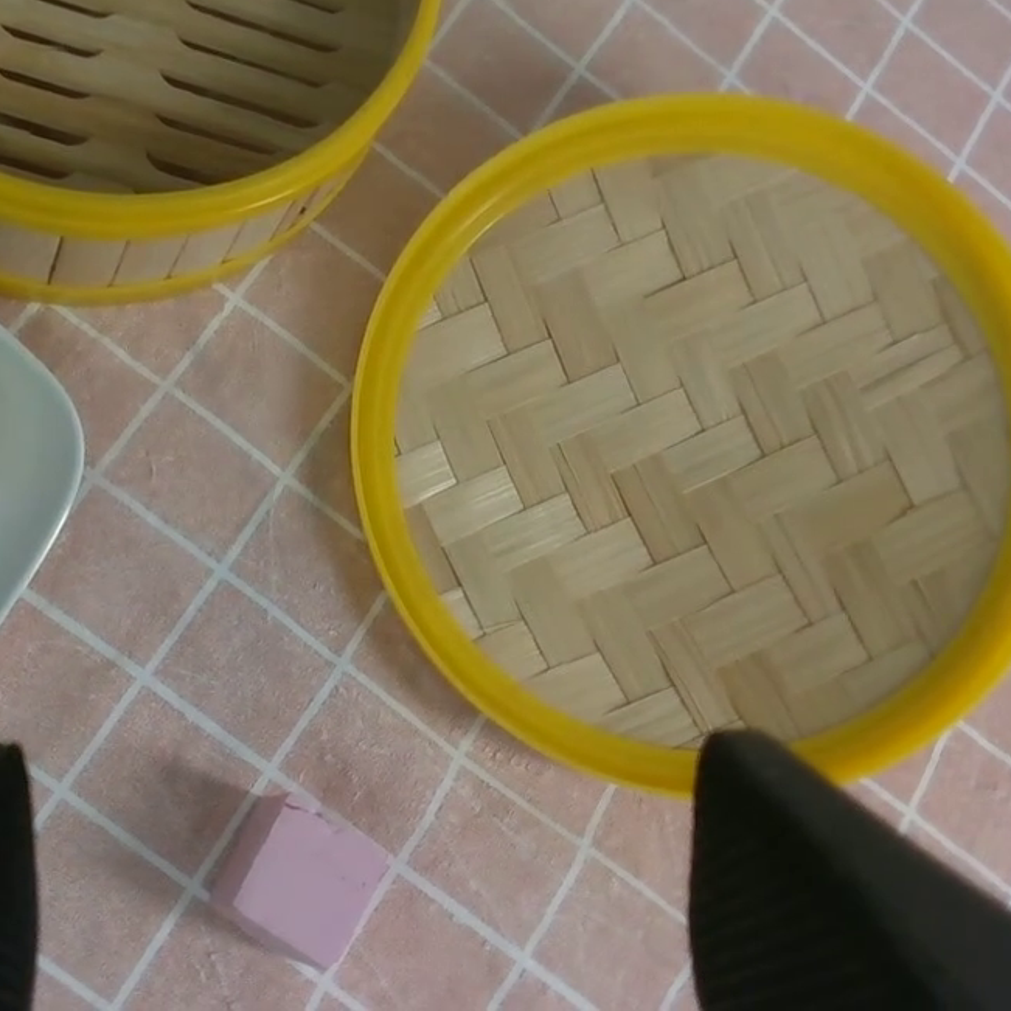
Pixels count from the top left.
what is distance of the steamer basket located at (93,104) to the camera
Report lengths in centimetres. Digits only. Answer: 44.3
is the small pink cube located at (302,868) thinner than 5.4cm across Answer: Yes
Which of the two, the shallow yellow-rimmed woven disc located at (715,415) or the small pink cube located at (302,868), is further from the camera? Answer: shallow yellow-rimmed woven disc
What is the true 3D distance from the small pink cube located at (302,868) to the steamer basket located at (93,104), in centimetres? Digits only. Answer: 24.1
